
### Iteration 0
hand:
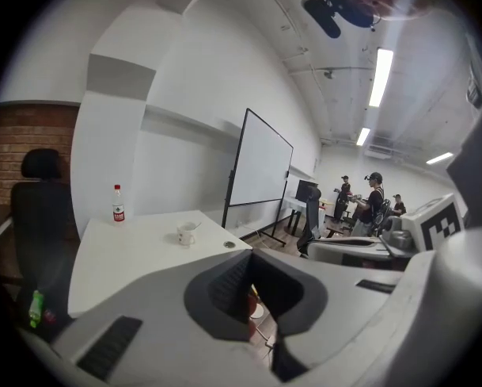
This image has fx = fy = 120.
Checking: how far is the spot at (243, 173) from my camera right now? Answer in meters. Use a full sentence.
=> By my estimate, the spot at (243, 173) is 1.14 m from the camera.
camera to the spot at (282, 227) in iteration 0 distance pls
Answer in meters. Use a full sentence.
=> From where the picture was taken, the spot at (282, 227) in iteration 0 is about 2.70 m away.

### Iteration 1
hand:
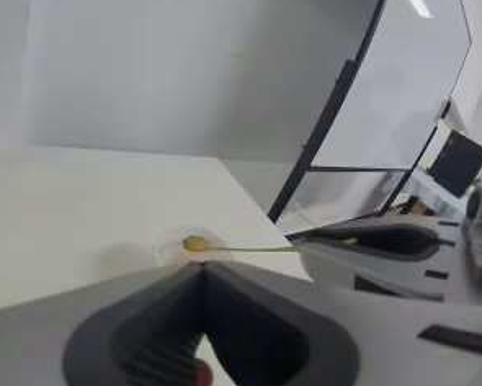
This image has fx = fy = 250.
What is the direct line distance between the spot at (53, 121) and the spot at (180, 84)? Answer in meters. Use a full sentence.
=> Between the spot at (53, 121) and the spot at (180, 84), the distance is 0.38 m.
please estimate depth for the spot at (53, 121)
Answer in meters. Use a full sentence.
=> Relative to the camera, the spot at (53, 121) sits at a depth of 0.51 m.
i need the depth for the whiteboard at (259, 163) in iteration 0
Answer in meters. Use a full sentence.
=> The camera's distance to the whiteboard at (259, 163) in iteration 0 comes out to 1.28 m.
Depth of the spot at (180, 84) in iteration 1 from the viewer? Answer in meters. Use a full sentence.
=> The spot at (180, 84) in iteration 1 appears at a camera distance of 0.66 m.
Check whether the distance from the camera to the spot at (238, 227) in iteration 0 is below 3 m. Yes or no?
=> yes
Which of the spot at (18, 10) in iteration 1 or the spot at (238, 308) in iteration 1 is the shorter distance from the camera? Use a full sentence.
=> The nearer to the camera, of the spot at (18, 10) in iteration 1 and the spot at (238, 308) in iteration 1, is the spot at (238, 308) in iteration 1.
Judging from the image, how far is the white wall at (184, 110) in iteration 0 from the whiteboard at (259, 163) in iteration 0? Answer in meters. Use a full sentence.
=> The straight-line distance between the white wall at (184, 110) in iteration 0 and the whiteboard at (259, 163) in iteration 0 is 0.88 m.
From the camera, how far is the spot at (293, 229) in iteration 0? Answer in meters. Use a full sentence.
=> From where the picture was taken, the spot at (293, 229) in iteration 0 is about 2.52 m away.
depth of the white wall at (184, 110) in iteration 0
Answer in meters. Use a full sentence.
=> The camera sees the white wall at (184, 110) in iteration 0 at a depth of 0.79 m.
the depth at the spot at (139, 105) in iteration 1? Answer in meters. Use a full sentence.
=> The spot at (139, 105) in iteration 1 lies at roughly 0.63 m from the camera.
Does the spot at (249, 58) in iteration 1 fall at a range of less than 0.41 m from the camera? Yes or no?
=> no
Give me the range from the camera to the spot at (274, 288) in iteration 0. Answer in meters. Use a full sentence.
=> Relative to the camera, the spot at (274, 288) in iteration 0 sits at a depth of 0.07 m.
